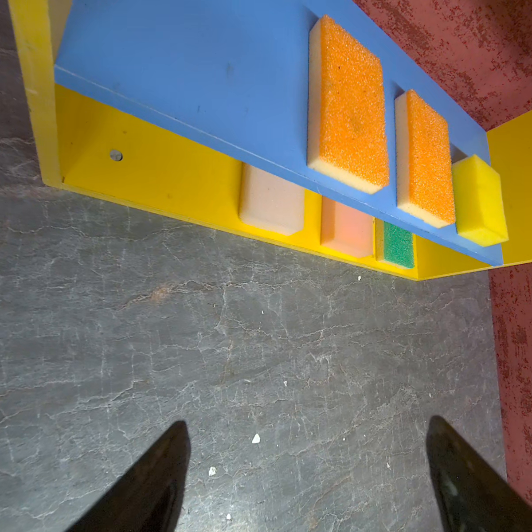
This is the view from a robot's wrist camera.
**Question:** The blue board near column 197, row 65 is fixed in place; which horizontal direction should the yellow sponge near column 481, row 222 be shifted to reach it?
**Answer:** Left

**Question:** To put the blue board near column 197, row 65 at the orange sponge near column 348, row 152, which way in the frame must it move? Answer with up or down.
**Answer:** Down

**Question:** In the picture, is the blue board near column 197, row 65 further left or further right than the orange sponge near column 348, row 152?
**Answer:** Left

